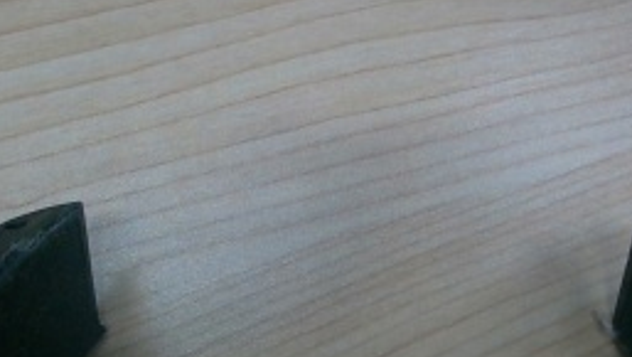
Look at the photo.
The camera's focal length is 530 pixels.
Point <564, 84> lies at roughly 12.6 centimeters from the camera.
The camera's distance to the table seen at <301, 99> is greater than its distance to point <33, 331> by 5.3 centimeters.
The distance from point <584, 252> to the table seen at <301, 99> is 6.7 centimeters.
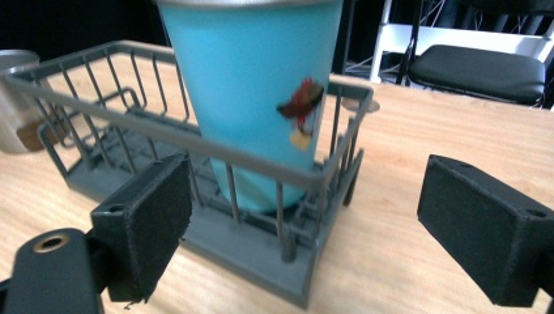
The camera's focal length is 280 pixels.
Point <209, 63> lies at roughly 10.9 centimeters from the camera.
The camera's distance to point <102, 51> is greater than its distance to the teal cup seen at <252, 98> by 12.6 centimeters.
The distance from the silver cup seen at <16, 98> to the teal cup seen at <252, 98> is 27.7 centimeters.
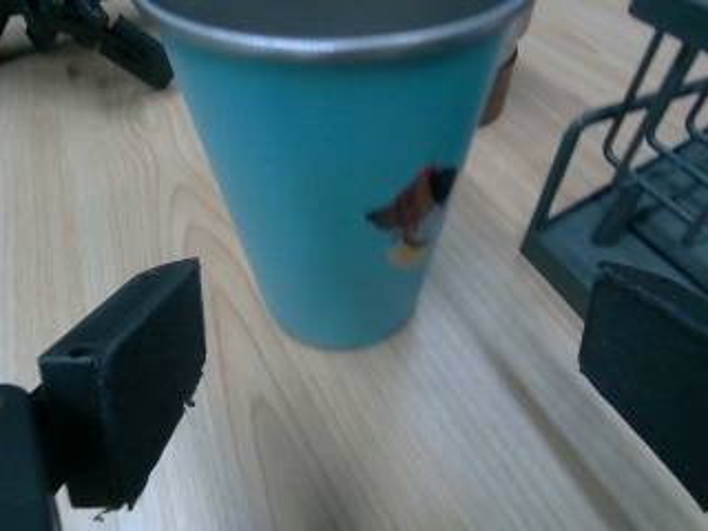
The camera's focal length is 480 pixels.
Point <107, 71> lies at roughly 29.8 centimeters from the camera.
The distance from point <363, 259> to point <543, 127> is 18.2 centimeters.
